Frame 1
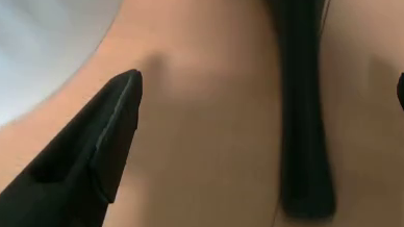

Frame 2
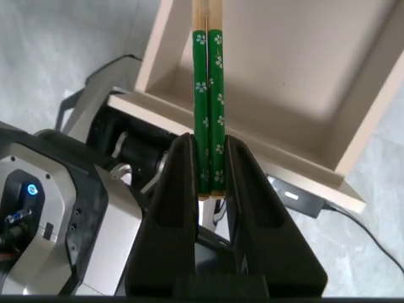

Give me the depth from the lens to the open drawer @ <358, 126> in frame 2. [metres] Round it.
0.40 m.
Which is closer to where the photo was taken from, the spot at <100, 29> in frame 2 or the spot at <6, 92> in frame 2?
The spot at <100, 29> in frame 2.
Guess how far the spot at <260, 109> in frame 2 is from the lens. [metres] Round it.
0.54 m.
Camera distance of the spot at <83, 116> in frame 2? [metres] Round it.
0.77 m.
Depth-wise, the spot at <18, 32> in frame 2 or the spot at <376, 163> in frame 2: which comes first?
The spot at <376, 163> in frame 2.
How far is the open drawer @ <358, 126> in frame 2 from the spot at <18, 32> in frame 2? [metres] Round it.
1.23 m.
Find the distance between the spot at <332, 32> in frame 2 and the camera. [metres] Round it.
0.49 m.
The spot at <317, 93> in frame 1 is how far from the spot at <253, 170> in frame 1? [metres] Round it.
0.04 m.
